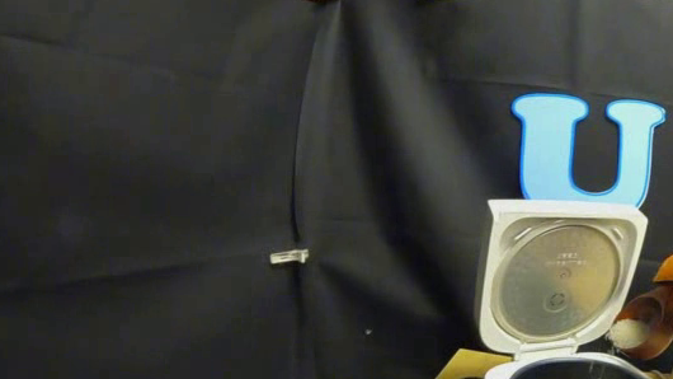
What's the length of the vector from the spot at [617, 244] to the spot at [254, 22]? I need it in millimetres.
They're about 874 mm apart.

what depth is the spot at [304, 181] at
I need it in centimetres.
Somewhere near 98.7 cm.

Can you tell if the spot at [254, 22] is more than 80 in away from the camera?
nope

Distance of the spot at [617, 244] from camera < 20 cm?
nope

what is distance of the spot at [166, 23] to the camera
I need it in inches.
Roughly 26.8 in from the viewpoint.

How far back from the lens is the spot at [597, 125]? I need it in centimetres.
Close to 71.6 cm.

